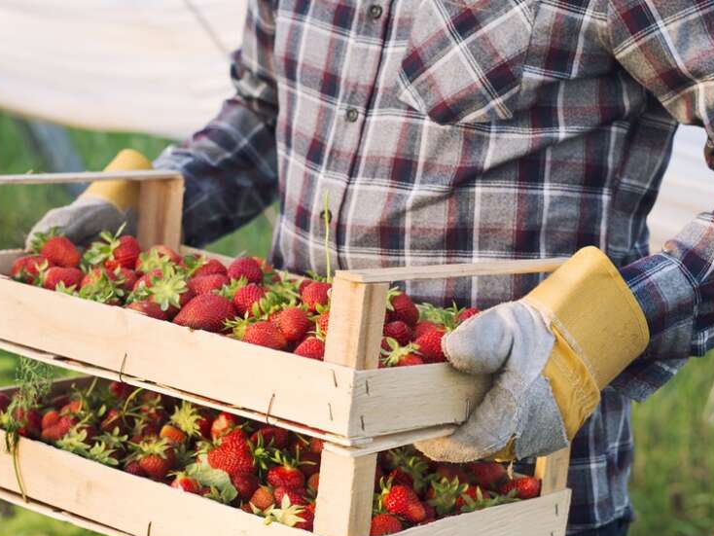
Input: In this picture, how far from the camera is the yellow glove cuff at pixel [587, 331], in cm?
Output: Roughly 123.0 cm from the viewpoint.
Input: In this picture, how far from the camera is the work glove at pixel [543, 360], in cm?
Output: Roughly 119.5 cm from the viewpoint.
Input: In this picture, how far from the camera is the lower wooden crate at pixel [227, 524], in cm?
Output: Roughly 124.6 cm from the viewpoint.
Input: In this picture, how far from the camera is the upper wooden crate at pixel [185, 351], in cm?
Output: Roughly 124.6 cm from the viewpoint.
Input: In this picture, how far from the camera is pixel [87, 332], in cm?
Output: Roughly 130.5 cm from the viewpoint.
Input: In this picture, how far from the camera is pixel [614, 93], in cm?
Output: Roughly 136.0 cm from the viewpoint.
